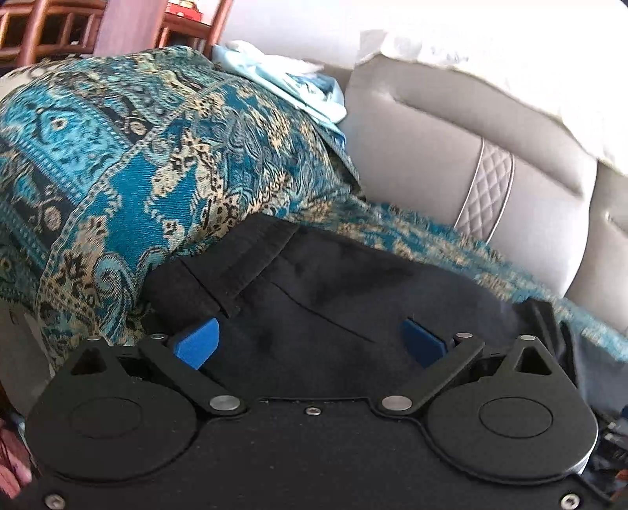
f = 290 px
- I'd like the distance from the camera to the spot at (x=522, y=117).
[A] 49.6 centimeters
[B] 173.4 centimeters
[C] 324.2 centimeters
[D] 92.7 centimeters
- [A] 49.6 centimeters
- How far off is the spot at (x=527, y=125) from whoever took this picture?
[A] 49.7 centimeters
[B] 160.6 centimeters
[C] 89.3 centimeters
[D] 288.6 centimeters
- [A] 49.7 centimeters
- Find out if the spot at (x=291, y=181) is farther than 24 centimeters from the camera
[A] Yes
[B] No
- [A] Yes
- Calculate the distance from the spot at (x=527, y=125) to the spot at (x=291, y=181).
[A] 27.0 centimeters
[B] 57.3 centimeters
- [B] 57.3 centimeters
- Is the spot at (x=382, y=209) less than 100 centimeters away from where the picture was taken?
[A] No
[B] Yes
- [B] Yes
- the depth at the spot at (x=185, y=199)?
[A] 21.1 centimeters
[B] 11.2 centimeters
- [A] 21.1 centimeters
